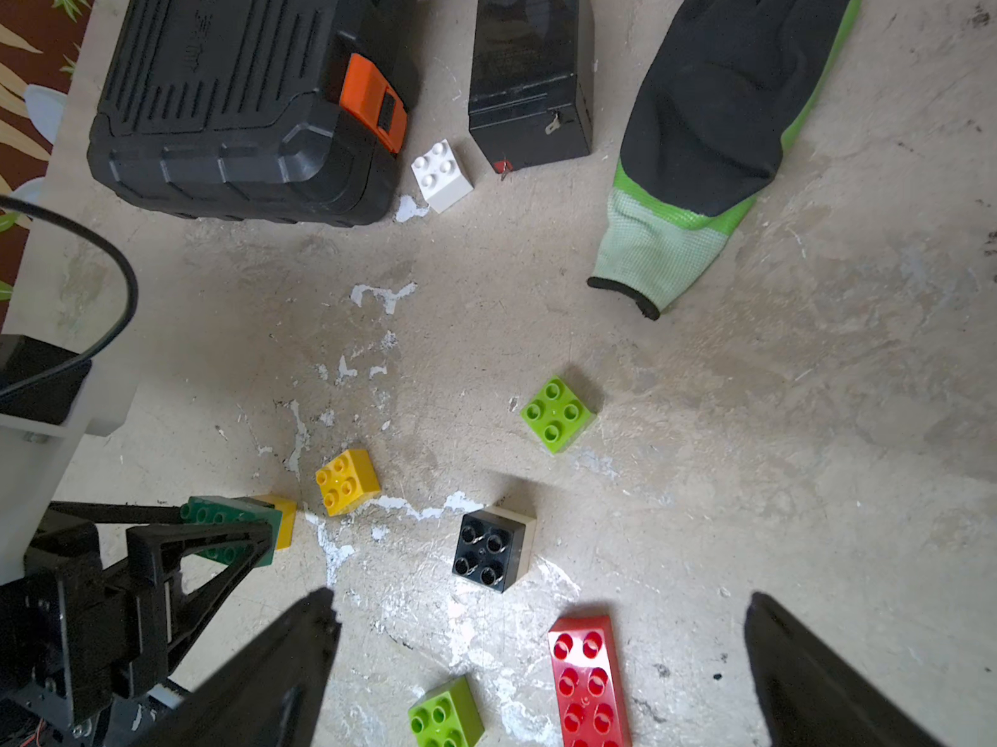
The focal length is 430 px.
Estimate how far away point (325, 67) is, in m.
0.271
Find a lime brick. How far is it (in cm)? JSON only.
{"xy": [445, 718], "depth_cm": 24.3}
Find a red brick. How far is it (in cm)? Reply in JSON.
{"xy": [589, 689], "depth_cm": 21.9}
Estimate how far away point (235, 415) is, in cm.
36.3
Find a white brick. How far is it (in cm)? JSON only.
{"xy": [442, 174], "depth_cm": 30.0}
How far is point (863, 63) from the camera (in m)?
0.239
